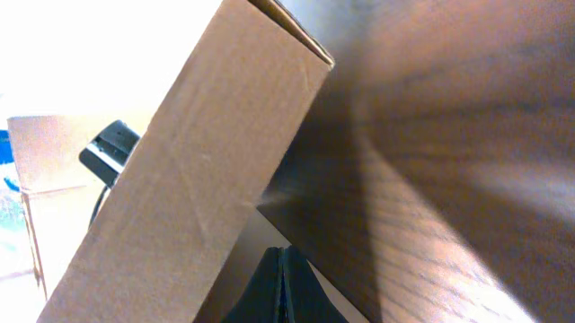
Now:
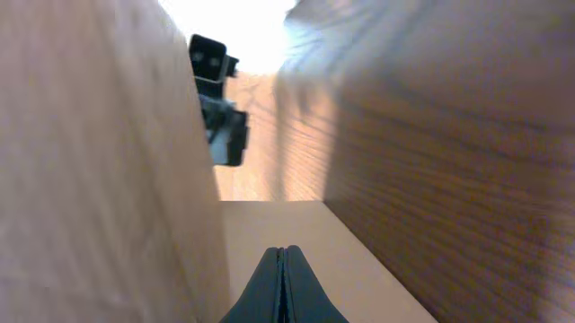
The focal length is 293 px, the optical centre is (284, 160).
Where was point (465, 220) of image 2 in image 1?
[321, 188]
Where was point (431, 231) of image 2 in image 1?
[309, 205]
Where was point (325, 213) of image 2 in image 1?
[254, 217]
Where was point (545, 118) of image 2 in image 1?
[333, 89]
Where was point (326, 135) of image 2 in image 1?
hidden
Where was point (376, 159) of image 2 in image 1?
hidden
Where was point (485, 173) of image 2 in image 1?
[320, 144]
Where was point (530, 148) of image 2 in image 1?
[333, 115]
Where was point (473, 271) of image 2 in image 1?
[333, 230]
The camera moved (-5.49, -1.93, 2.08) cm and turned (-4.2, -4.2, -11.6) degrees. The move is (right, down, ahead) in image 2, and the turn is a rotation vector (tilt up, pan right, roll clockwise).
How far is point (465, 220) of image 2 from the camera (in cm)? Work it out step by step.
Same point in image 1: (321, 188)
Lens distortion: small
Corrected for the turn = (321, 188) rotated by (4.2, 4.2, 11.6) degrees = (338, 176)
Disparity in x = 338 - 465 = -127 px
Pixels from centre = 338 - 284 = 54 px
Depth = (focal length * move right - pixels from centre * move ahead) / disparity = (293 * (-5.49) - 54 * 2.08) / (-127) = (-1608.57 - 112.32) / (-127) = -1720.89 / (-127) = 13.6 cm
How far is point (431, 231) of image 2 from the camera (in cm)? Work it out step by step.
Same point in image 1: (309, 205)
Lens distortion: small
Corrected for the turn = (309, 205) rotated by (4.2, 4.2, 11.6) degrees = (323, 190)
Disparity in x = 323 - 431 = -108 px
Pixels from centre = 323 - 284 = 39 px
Depth = (focal length * move right - pixels from centre * move ahead) / disparity = (293 * (-5.49) - 39 * 2.08) / (-108) = (-1608.57 - 81.12) / (-108) = -1689.69 / (-108) = 15.6 cm
